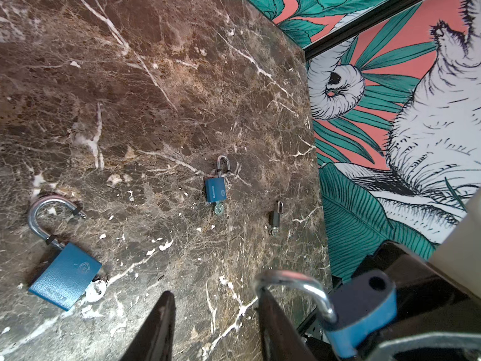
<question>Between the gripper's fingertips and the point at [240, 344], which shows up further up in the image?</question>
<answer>the gripper's fingertips</answer>
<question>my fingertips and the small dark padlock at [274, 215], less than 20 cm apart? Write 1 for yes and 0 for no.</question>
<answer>0</answer>
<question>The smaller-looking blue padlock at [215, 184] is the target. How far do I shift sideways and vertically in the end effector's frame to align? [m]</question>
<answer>0.002 m to the right / 0.066 m down</answer>
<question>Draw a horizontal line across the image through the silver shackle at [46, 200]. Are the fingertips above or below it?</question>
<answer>below</answer>
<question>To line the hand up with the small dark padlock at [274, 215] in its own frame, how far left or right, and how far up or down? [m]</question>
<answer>0.125 m to the right / 0.172 m down</answer>
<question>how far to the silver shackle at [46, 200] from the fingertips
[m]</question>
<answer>0.189 m</answer>
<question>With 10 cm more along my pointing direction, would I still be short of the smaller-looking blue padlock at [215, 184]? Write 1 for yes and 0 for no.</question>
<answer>1</answer>
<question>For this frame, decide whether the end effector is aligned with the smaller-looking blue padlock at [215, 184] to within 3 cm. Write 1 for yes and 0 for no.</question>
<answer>0</answer>
